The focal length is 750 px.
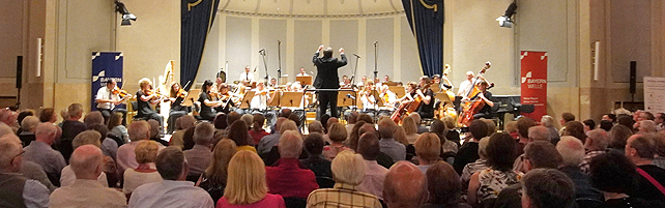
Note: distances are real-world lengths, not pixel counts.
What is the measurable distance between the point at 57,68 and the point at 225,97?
2.89 meters

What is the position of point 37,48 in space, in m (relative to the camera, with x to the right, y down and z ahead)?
(-4.86, -0.92, 12.29)

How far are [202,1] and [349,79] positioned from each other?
12.4ft

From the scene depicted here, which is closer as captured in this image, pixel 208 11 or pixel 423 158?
pixel 423 158

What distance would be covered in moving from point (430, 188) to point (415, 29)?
1316cm

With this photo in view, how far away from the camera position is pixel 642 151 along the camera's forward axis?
14.1 ft

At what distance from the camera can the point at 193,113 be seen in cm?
1364

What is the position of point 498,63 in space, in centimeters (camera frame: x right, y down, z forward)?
(326, -79, 1470)

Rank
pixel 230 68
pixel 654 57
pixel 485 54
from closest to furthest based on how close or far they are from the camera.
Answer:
pixel 654 57, pixel 485 54, pixel 230 68

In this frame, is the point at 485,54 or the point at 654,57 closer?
the point at 654,57

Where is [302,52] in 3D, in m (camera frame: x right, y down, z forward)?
(-0.75, -1.32, 19.04)

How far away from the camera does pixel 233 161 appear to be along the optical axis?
11.2 feet

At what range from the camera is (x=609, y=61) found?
12.7 m

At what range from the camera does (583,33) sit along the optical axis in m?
12.7

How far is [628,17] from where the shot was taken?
12802 millimetres

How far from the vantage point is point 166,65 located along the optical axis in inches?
599

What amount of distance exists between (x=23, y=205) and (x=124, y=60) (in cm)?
1142

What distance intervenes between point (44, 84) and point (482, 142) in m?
9.68

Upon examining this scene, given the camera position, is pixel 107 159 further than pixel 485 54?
No

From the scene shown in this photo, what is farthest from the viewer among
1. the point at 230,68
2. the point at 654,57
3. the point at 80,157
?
the point at 230,68

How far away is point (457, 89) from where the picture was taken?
1546 centimetres

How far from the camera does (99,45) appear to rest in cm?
1387

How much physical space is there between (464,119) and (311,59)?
303 inches
